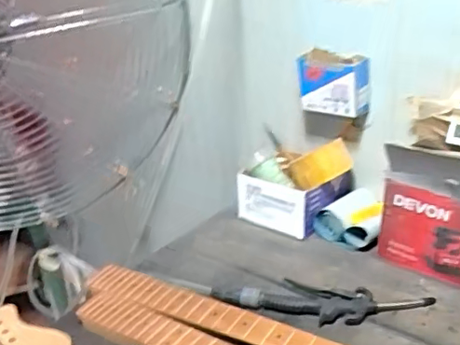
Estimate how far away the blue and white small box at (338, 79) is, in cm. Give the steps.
Opposite edges: (298, 83), (370, 83)
Physical span ≈ 11.9 cm
Apparent span = 370 - 298 = 72 px
Focal length ≈ 560 px
Distance from the camera = focal length * physical span / apparent span = 560 * 11.9 / 72 = 92.6 cm
